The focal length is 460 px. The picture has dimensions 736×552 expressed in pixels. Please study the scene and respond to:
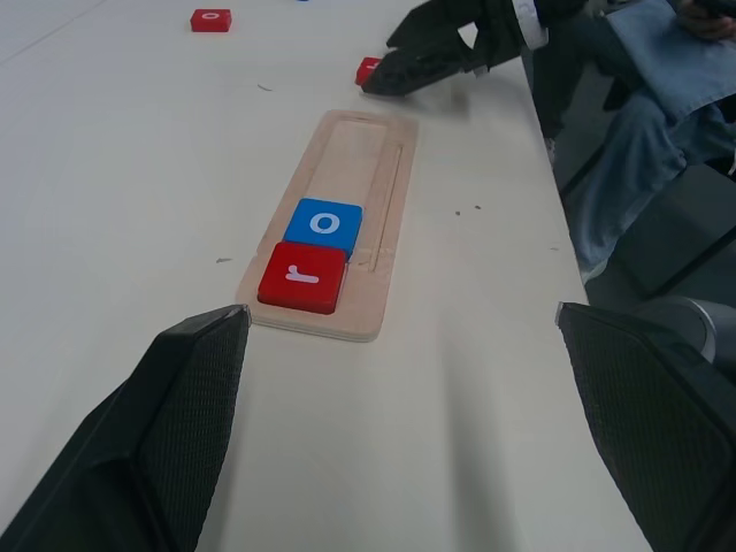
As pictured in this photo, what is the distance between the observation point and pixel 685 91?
874 millimetres

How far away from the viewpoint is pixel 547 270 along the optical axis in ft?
0.738

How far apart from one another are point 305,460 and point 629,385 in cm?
11.0

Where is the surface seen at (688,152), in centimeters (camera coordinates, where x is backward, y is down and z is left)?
(-93.7, -26.3, -67.0)

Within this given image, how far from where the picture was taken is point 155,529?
0.206 feet

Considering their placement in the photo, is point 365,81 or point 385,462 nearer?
point 385,462

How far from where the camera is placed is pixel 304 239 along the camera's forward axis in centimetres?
21.2

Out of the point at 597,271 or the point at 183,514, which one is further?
the point at 597,271

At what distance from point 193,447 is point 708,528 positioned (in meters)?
0.077

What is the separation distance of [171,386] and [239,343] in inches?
1.28

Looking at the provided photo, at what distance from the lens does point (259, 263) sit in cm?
21.4

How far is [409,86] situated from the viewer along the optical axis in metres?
0.320

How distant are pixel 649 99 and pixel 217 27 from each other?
0.875m

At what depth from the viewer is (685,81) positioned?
0.885 meters

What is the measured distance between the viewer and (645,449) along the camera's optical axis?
7.5cm

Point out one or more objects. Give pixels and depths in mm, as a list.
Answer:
- wooden tray (345,148): 287 mm

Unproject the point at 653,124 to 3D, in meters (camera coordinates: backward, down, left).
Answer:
(-0.901, -0.308, -0.574)

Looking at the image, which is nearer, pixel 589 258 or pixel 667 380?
pixel 667 380
